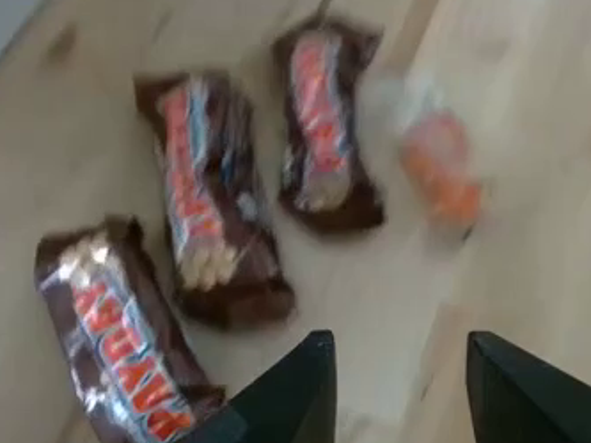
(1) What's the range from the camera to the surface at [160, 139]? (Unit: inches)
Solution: Its depth is about 8.2 in.
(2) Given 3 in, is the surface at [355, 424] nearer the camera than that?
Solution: No.
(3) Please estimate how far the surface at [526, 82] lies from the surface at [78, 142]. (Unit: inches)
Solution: My estimate is 7.3 in.
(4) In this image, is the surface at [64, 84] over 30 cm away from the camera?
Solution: No.
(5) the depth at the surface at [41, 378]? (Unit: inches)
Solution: Somewhere near 7.4 in.
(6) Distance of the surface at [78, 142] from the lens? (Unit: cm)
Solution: Roughly 21.9 cm from the viewpoint.
